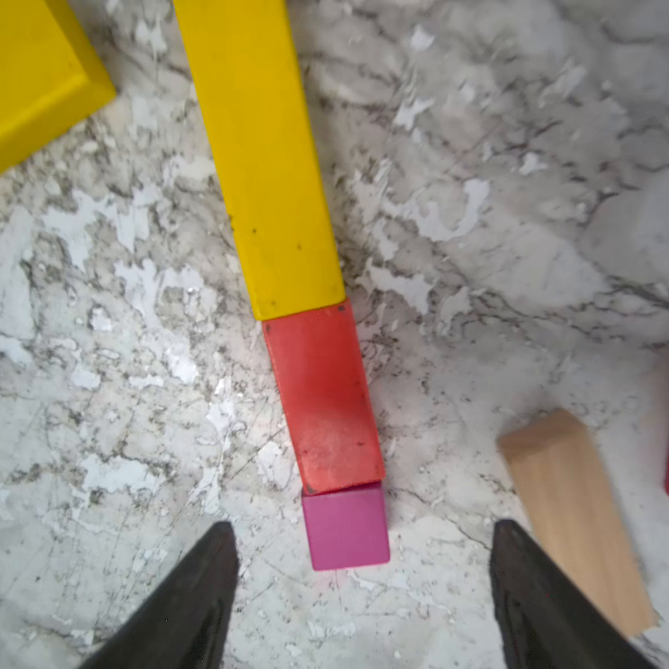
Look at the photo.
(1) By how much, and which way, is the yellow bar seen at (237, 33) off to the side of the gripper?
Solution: Left 3.3 cm.
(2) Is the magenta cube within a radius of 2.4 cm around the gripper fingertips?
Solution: No.
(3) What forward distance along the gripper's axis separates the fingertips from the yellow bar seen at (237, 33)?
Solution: Approximately 6.3 cm.
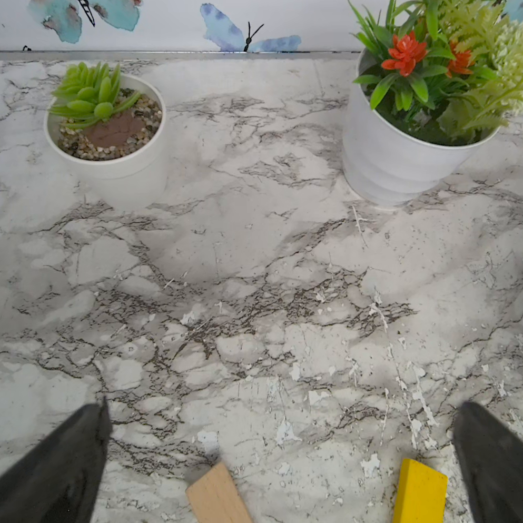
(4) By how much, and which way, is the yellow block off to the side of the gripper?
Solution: Right 10.8 cm.
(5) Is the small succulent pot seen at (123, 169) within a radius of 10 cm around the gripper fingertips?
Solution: No.
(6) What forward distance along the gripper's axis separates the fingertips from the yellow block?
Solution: Approximately 8.6 cm.
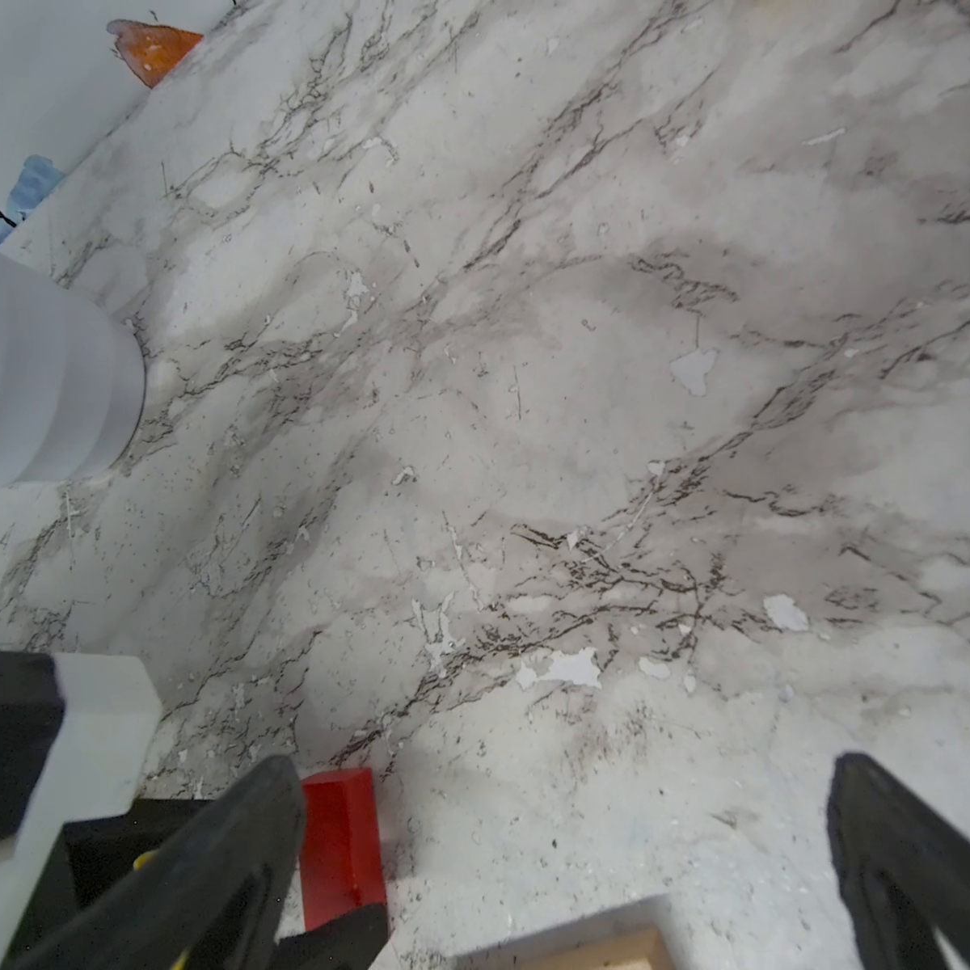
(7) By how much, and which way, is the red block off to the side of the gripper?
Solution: Left 7.9 cm.
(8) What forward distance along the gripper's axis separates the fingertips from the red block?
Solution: Approximately 5.6 cm.
